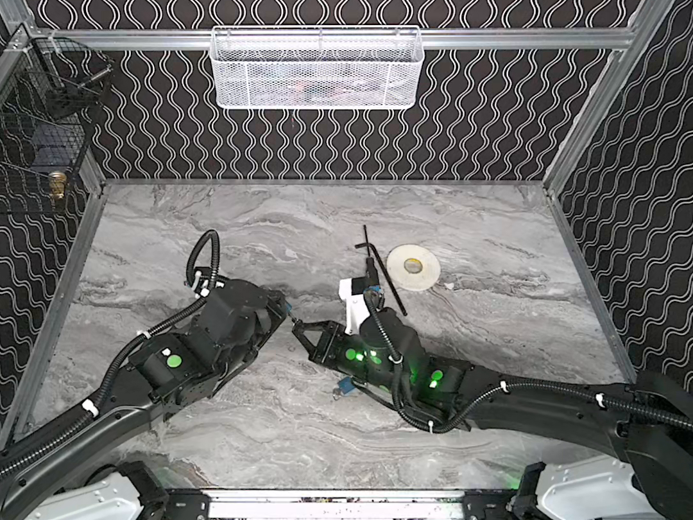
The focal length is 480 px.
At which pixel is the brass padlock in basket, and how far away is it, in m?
(57, 177), 0.824 m
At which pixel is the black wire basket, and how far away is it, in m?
(22, 152), 0.950 m
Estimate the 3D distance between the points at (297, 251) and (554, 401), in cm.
66.2
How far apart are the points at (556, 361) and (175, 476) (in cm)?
73.5
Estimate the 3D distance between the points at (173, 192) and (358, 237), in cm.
47.3
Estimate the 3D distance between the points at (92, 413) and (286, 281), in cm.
60.3
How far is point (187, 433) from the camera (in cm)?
84.5
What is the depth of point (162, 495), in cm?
66.8
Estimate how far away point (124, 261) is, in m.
1.071
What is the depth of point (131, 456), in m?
0.825
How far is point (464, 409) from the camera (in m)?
0.559
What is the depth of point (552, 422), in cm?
49.5
